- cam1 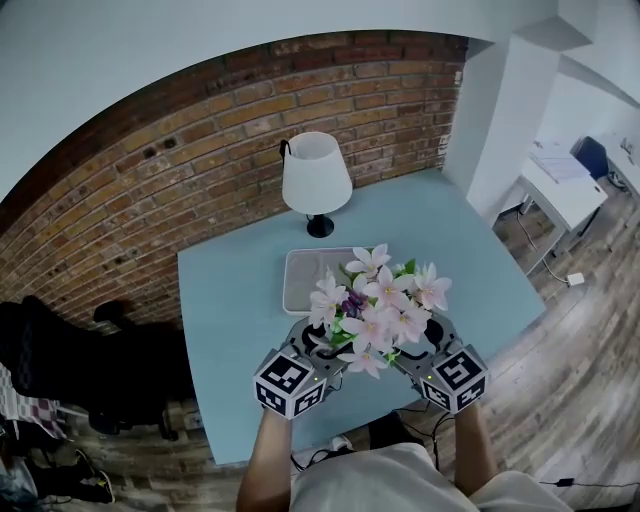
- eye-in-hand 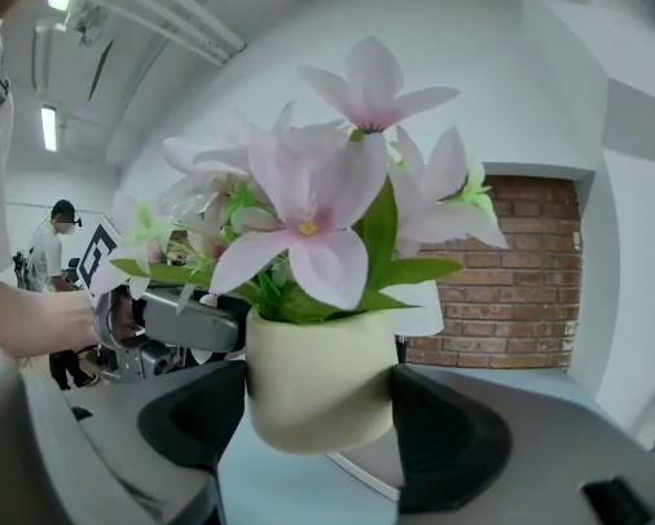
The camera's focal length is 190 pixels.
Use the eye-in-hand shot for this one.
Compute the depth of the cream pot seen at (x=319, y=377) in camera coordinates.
2.7in
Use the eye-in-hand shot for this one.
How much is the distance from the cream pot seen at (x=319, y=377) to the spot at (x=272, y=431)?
1.4in
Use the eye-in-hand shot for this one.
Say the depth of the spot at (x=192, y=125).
45.9in
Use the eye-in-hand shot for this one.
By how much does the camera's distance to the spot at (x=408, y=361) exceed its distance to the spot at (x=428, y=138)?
5.4in
